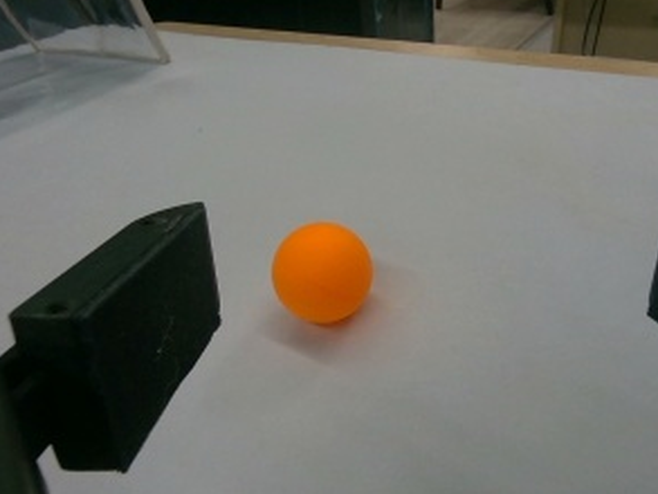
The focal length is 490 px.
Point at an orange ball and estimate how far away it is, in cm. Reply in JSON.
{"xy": [322, 270], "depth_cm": 18.1}
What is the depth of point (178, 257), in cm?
8.0
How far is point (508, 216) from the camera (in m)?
0.248
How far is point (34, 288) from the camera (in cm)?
22.9
